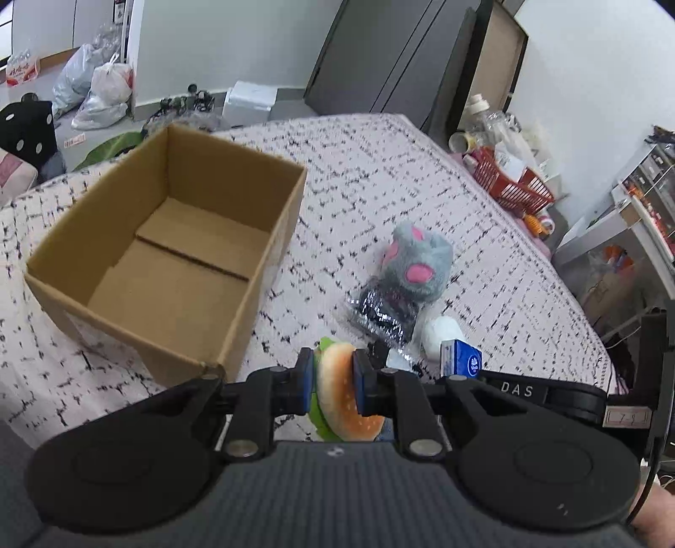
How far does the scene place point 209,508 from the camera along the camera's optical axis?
0.040 meters

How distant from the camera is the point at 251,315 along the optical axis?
8.35 inches

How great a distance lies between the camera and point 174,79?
3.187 feet

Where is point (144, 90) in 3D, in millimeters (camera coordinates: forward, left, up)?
(917, 764, 769)

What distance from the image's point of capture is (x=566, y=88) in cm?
64.7

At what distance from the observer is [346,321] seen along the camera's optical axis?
30.3cm

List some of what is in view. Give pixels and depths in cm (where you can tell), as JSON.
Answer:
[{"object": "red basket", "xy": [509, 185], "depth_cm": 55.0}, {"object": "patterned bedspread", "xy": [422, 169], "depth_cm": 51.5}, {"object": "white soft roll", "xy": [441, 335]}, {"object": "soft burger toy", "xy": [338, 392], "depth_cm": 12.8}]

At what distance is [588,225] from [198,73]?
5.156 feet

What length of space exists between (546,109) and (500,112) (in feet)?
1.001

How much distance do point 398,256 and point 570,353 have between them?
1.198 feet

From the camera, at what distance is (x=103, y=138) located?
2.884ft

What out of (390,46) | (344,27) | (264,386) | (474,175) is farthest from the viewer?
(344,27)

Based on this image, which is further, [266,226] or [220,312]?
[266,226]

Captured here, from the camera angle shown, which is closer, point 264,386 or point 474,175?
point 264,386

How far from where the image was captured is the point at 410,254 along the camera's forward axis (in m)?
0.302

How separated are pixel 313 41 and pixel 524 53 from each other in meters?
0.988

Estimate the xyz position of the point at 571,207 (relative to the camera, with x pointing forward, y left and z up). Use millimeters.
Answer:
(801, -783, 244)

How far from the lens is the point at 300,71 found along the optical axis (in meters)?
1.332
